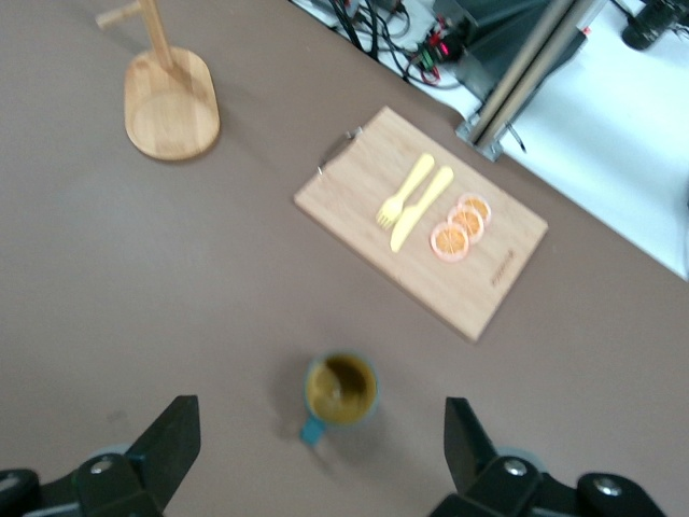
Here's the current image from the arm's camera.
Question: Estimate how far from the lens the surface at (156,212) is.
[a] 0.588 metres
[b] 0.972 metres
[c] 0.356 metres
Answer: a

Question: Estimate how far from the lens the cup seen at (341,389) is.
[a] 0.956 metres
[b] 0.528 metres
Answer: b

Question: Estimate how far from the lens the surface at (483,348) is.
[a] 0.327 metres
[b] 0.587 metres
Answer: b

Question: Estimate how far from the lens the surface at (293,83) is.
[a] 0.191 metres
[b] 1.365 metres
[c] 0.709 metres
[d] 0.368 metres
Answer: c

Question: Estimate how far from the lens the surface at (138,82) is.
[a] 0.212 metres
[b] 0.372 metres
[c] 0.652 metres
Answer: c

